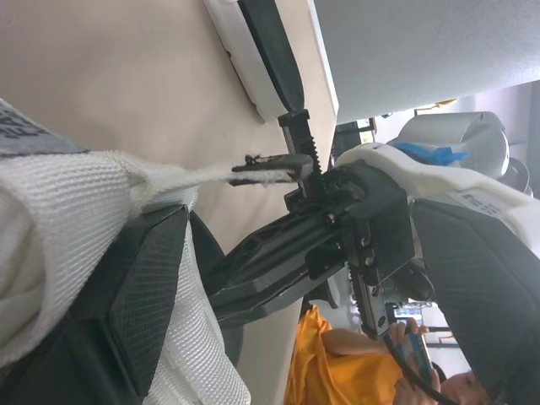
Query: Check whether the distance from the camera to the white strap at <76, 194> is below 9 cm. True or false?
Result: true
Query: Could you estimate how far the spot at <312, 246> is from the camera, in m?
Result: 0.144 m
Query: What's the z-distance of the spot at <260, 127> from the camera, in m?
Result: 0.282 m
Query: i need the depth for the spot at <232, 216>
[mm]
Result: 221 mm
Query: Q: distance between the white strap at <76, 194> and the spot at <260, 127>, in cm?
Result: 23.6 cm
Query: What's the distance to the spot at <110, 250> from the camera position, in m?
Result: 0.064 m
